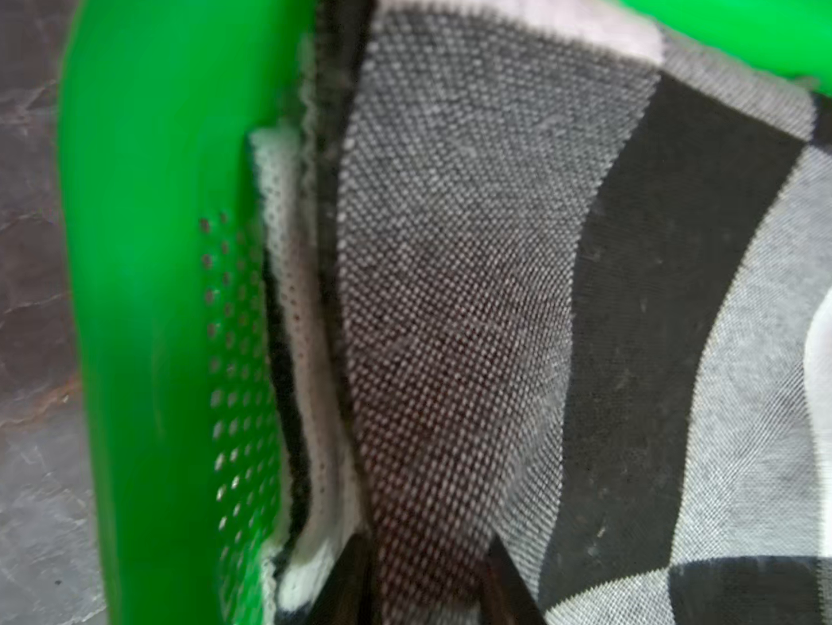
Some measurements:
forward fingertip travel left to the cloth at pixel (636, 247) ... 5.3 cm
the cloth at pixel (636, 247) alignment move from the gripper axis ... Right: 6.4 cm, up: 5.6 cm
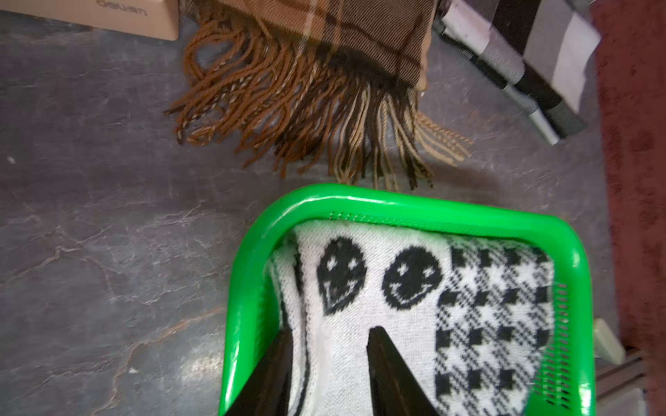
forward fingertip travel left to the cloth at pixel (456, 295) ... 10.4 cm
the scarf at pixel (313, 80) alignment move from the gripper axis ... Left: 2.0 cm, up: 8.8 cm
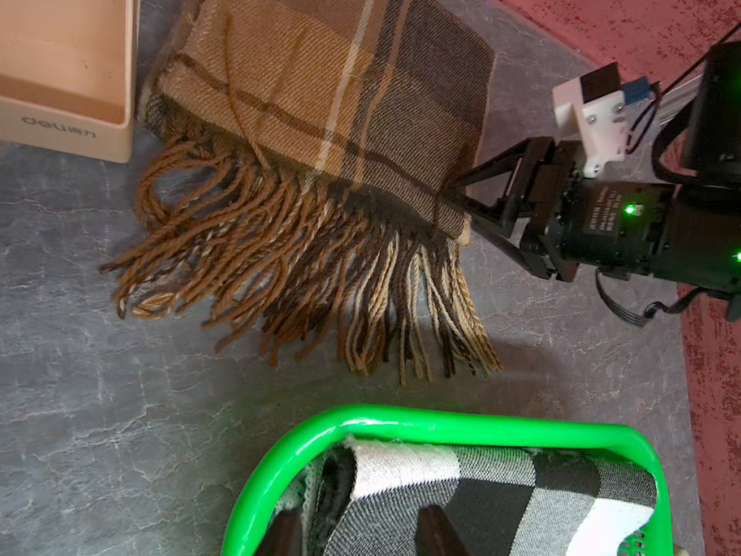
forward fingertip travel left to the basket at pixel (384, 423) ... 9.2 cm
the cloth at pixel (316, 91) alignment move from the gripper axis ... Left: 3.3 cm, up: 9.5 cm
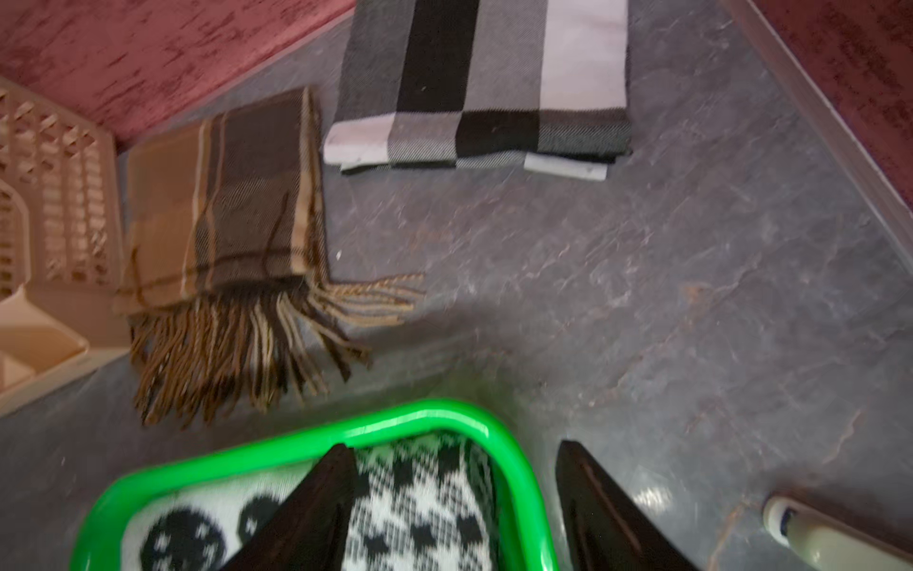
forward fingertip travel left to the basket at pixel (528, 550) ... 4.0 cm
the basket at pixel (528, 550) alignment move from the gripper axis ... Right: 4.4 cm, down: 12.7 cm
